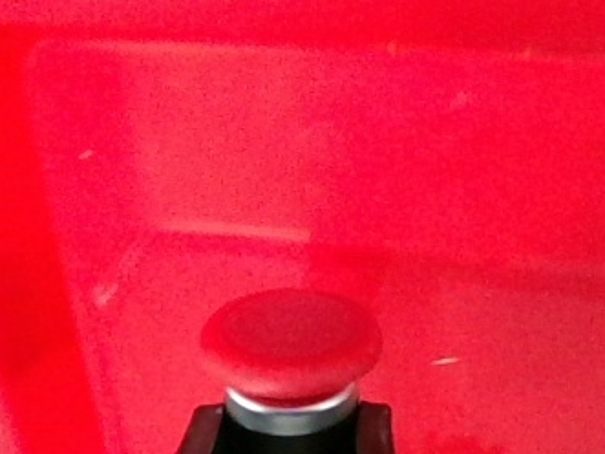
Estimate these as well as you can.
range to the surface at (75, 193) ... 19.9 centimeters
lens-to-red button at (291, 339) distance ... 14.4 centimeters
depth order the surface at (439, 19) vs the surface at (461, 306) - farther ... The surface at (461, 306)
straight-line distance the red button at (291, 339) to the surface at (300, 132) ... 5.6 centimeters
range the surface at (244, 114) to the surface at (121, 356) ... 9.6 centimeters
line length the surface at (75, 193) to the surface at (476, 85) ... 11.2 centimeters
